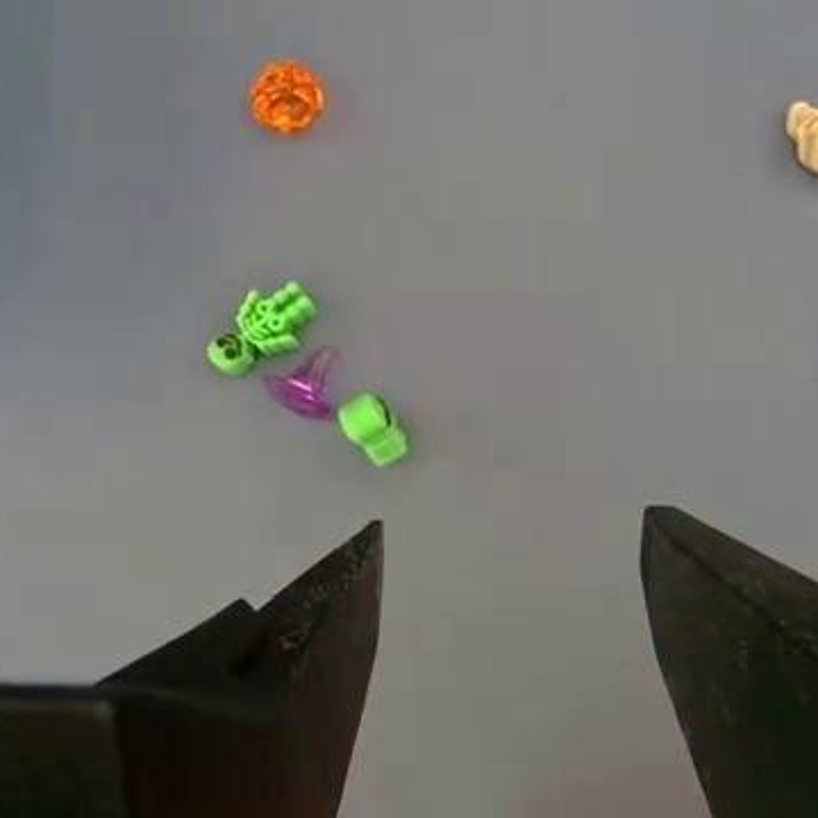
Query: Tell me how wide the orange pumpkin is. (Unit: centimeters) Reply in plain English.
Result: For the orange pumpkin, the width is 2.4 cm.
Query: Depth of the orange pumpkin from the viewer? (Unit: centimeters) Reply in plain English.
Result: Relative to the camera, the orange pumpkin sits at a depth of 23.6 cm.
